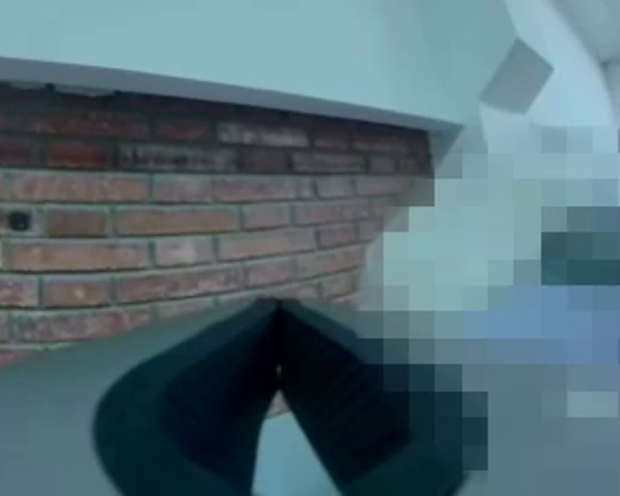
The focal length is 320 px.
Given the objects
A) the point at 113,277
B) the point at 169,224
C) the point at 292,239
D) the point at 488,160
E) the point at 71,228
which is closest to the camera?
the point at 71,228

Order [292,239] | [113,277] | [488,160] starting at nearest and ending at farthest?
[113,277]
[292,239]
[488,160]

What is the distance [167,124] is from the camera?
529 mm

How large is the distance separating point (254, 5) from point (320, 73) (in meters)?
0.185

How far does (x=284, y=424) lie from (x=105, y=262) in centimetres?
49.5

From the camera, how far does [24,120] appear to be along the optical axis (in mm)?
382

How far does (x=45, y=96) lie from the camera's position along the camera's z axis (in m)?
0.395

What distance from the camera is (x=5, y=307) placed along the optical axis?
409 millimetres

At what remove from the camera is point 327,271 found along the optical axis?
0.778 meters

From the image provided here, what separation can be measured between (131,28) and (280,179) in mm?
424

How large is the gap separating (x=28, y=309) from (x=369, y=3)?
974 mm

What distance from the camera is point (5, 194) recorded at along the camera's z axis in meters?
0.387

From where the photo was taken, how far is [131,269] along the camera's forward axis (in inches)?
20.70

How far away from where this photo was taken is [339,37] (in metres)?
0.586

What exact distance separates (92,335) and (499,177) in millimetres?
1054

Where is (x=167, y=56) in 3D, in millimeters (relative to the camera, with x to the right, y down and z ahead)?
(-216, -281, 392)

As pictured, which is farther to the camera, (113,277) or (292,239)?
(292,239)

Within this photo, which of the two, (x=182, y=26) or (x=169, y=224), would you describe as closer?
(x=182, y=26)

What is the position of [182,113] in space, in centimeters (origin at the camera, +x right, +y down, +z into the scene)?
(-24.5, -24.9, 54.3)

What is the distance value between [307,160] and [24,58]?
58.7 cm

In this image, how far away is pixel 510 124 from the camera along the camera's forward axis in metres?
0.956

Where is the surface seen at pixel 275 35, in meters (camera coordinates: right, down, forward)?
(-0.056, -0.386, 0.496)

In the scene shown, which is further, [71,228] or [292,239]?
[292,239]
